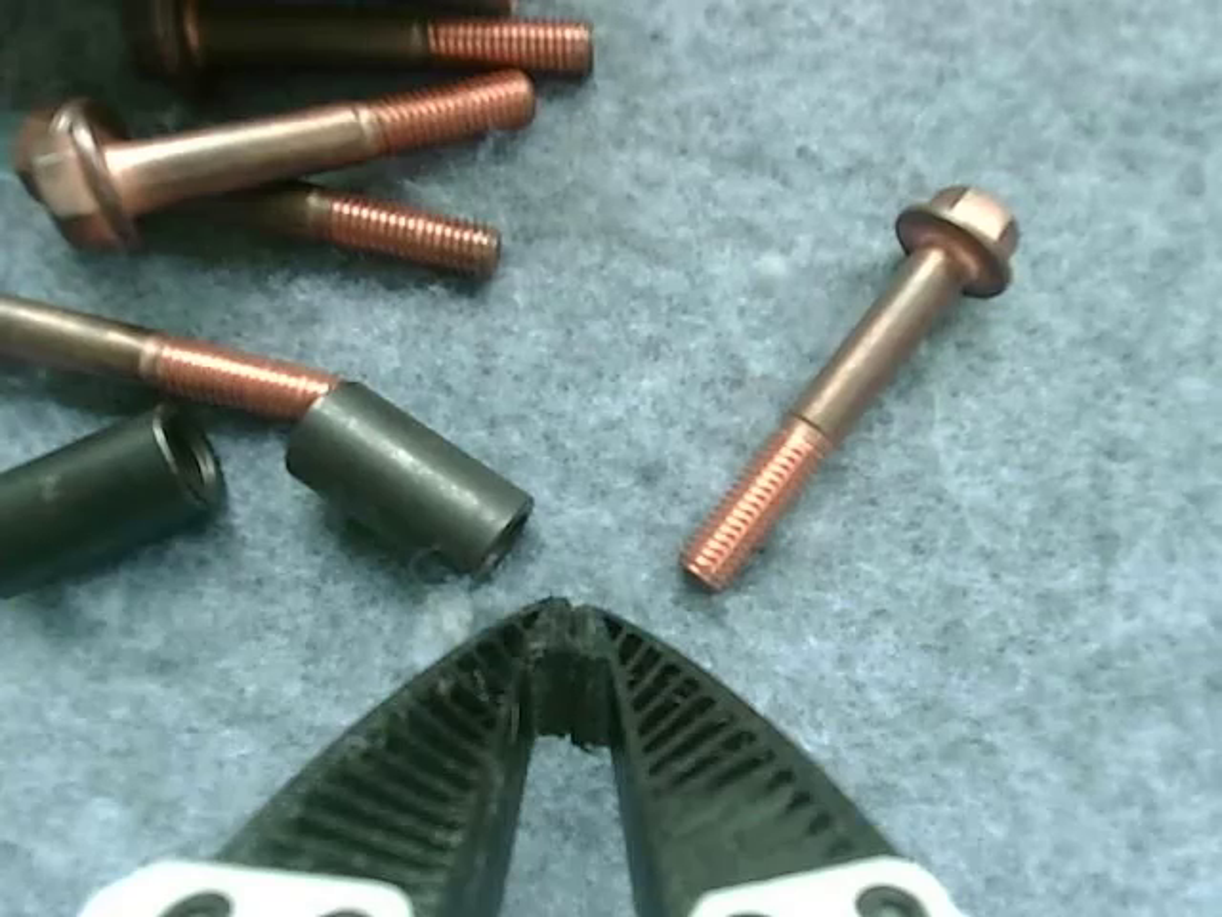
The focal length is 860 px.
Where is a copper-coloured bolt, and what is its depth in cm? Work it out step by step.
Position in the image: (180, 39)
Edges: (130, 42), (590, 42)
Size in pixels = 590 - 130 = 460 px
Physical size ≈ 7.4 cm
Depth = focal length · physical size / size in pixels = 860 · 7.4 / 460 = 13.8 cm
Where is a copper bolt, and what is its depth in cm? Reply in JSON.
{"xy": [44, 335], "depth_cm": 13.2}
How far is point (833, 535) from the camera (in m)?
0.140
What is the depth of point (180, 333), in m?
0.143
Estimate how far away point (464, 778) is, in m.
0.092
